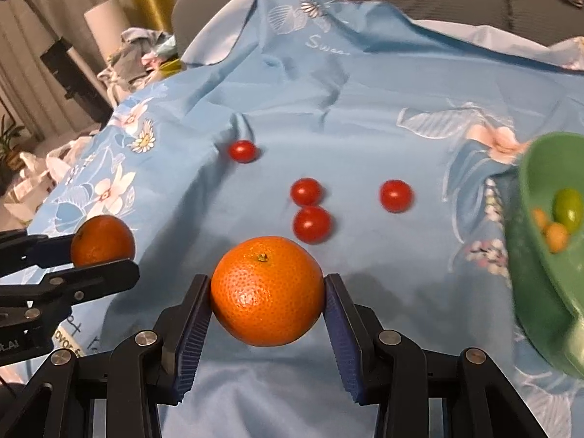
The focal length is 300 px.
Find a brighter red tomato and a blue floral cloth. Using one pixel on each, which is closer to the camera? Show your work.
Brighter red tomato: at (314, 220), depth: about 23.4 cm
Blue floral cloth: at (349, 95), depth: about 37.0 cm
Comparison: 23.4 < 37.0
Answer: brighter red tomato
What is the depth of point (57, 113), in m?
1.592
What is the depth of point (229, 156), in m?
0.338
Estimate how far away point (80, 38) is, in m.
1.126
